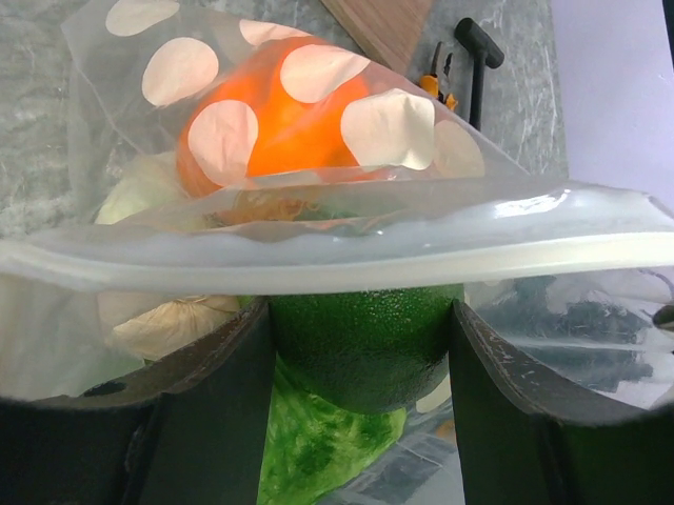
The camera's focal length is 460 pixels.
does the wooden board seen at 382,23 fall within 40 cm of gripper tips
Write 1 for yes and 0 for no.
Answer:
1
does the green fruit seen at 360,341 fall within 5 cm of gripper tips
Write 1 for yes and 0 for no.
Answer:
1
